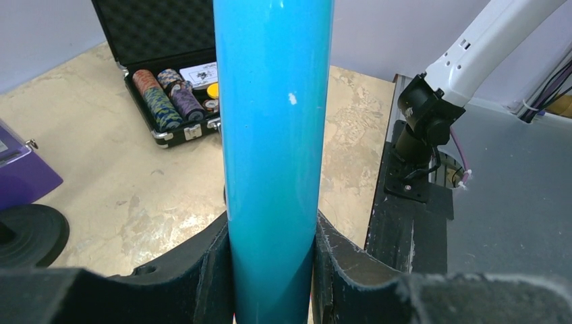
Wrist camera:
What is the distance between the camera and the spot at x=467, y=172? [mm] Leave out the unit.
511
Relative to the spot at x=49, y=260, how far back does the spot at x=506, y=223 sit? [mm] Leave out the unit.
109
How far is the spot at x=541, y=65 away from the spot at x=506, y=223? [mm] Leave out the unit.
384
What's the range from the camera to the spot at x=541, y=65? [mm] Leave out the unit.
603
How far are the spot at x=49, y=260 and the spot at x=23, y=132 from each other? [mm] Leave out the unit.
268
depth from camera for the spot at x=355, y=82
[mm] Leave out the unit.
703
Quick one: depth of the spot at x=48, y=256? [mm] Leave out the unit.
343
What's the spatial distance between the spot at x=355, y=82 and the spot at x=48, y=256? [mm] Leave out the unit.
652
